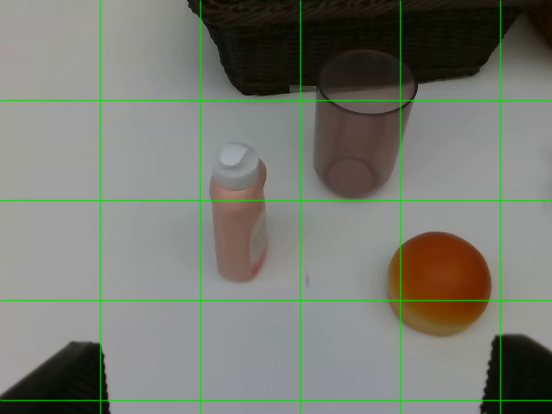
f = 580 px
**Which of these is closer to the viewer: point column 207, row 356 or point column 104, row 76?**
point column 207, row 356

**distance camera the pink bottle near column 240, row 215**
35.1 cm

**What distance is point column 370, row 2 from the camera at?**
45.6 cm

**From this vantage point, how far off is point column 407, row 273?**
37.9 cm

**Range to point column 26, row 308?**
40.1 cm

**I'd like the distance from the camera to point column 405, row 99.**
39.4 cm

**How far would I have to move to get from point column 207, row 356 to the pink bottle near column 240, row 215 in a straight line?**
10.1 cm

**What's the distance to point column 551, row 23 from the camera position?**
56.0 cm

